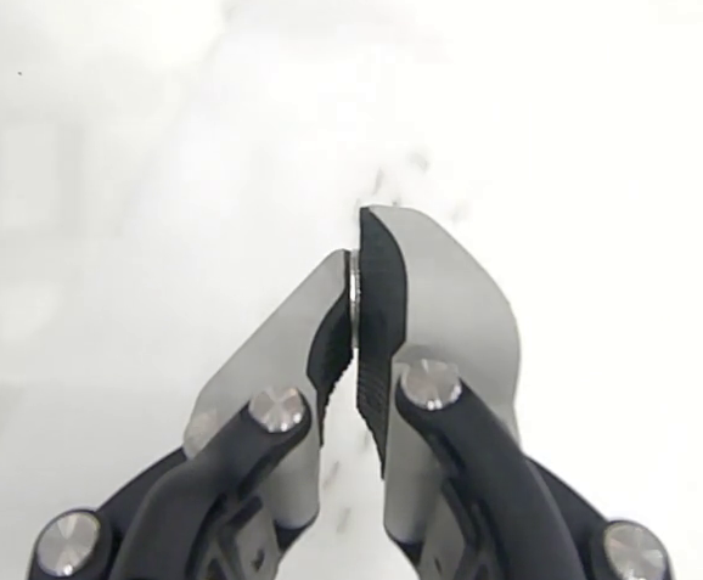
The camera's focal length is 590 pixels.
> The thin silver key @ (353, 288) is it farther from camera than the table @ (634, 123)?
no
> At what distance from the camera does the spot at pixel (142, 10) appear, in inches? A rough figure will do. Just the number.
7
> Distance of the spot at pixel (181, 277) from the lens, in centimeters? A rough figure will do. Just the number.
17
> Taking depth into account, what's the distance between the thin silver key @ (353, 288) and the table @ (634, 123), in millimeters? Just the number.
175
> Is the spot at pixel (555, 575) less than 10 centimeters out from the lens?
yes
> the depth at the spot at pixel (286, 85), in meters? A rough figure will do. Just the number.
0.19
